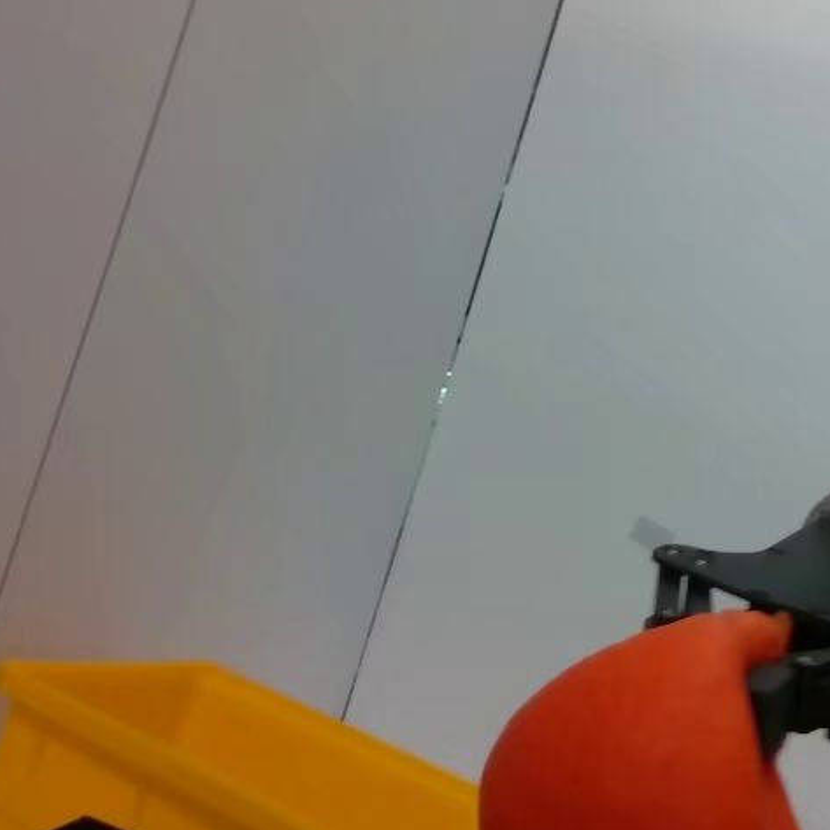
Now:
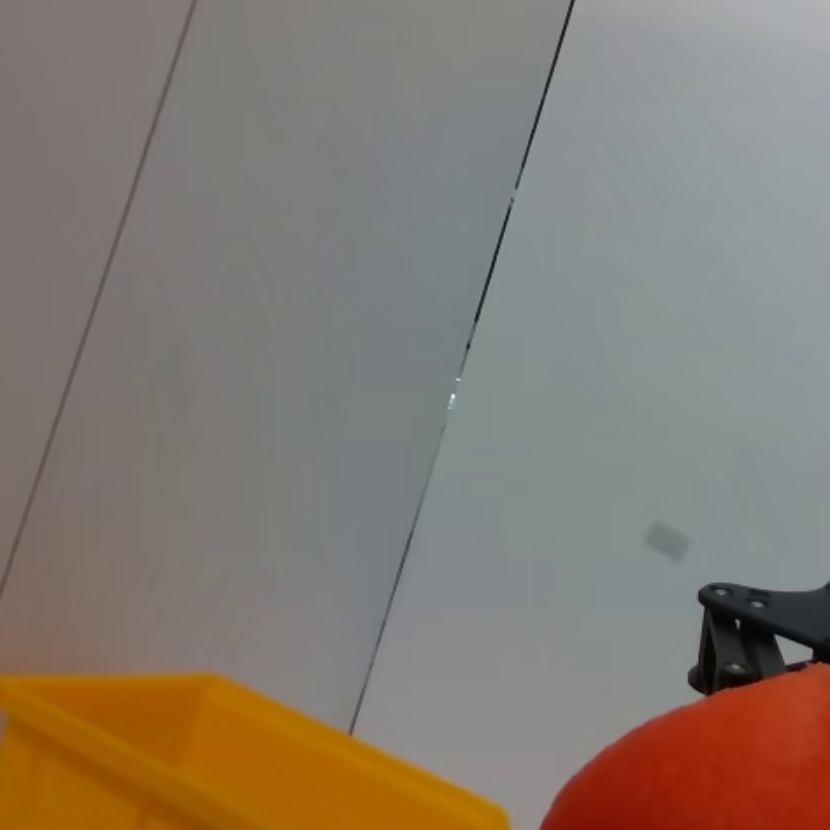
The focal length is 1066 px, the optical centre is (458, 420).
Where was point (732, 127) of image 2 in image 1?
[718, 129]
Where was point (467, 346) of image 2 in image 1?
[458, 341]
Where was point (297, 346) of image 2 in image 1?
[290, 343]
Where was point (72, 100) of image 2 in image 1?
[74, 105]
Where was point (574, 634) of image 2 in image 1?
[561, 624]
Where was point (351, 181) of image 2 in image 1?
[344, 181]
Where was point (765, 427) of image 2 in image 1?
[748, 423]
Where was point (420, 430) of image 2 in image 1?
[411, 425]
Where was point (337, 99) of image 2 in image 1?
[331, 101]
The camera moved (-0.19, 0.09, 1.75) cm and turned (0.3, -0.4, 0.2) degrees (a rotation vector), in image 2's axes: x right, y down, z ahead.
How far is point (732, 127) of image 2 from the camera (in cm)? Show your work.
Same point in image 1: (718, 129)
Lens distortion: small
Without the rotation = (718, 129) rotated by (-0.3, 0.4, -0.2) degrees = (725, 134)
Parallax in x = 725 − 732 = -7 px, too small to triangulate
Estimated depth ≈ 85.2 cm
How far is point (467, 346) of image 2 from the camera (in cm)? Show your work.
Same point in image 1: (458, 341)
Lens distortion: small
Without the rotation = (458, 341) rotated by (-0.3, 0.4, -0.2) degrees = (465, 347)
Parallax in x = 465 − 467 = -2 px, too small to triangulate
Estimated depth ≈ 89.0 cm
